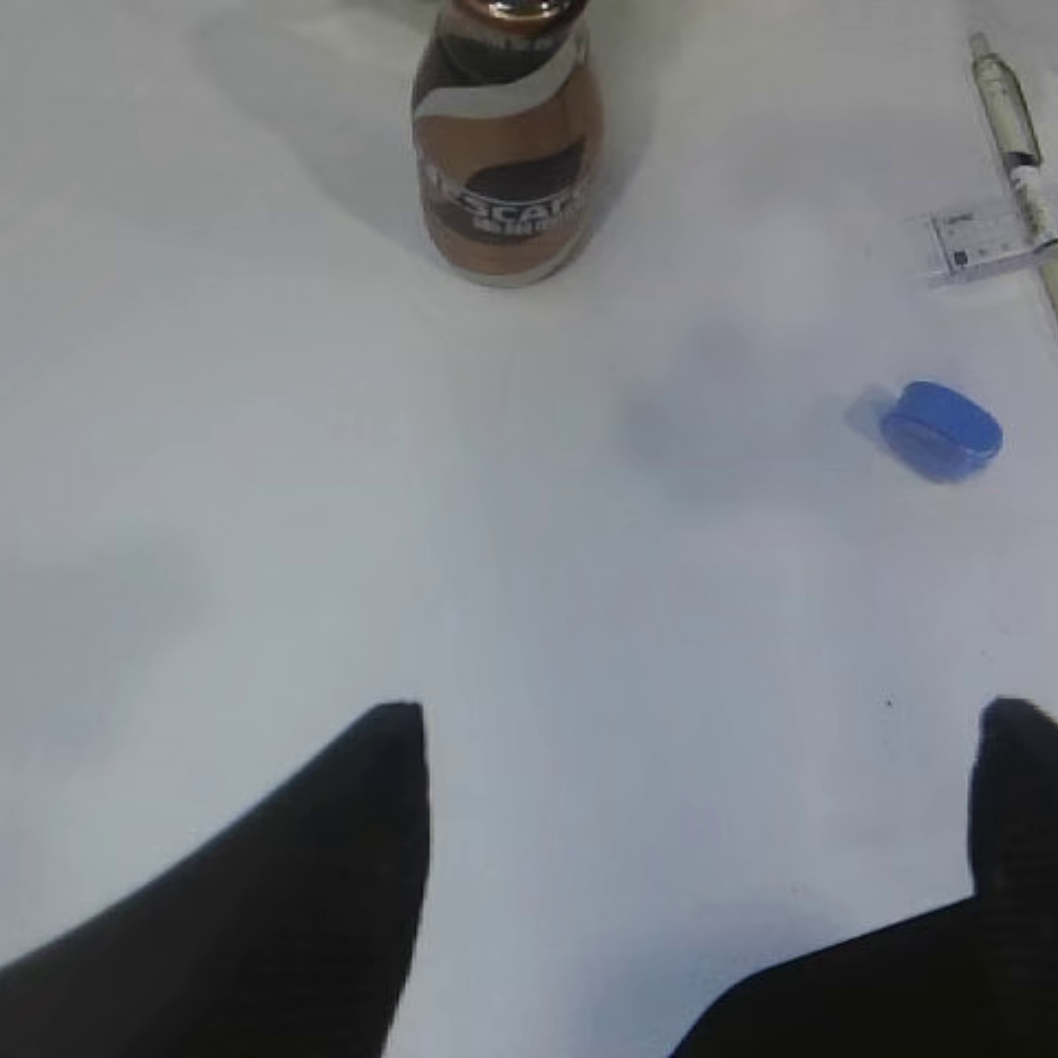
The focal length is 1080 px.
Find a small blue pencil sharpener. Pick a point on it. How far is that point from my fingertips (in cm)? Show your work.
Where the fingertips would meet: at (703, 778), depth: about 12.0 cm
Small blue pencil sharpener: at (937, 430), depth: about 37.6 cm
Forward = object depth - fingertip depth = 37.6 - 12.0 = 25.6 cm
Right of the fingertips: about 8.6 cm
Down from the fingertips: about -5.3 cm
Straight-line distance = sqrt(forward^2 + right^2 + down^2) = sqrt(25.6^2 + 8.6^2 + (-5.3)^2) = 27.5 cm
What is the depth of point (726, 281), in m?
0.41
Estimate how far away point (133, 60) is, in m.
0.39
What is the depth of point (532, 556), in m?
0.38
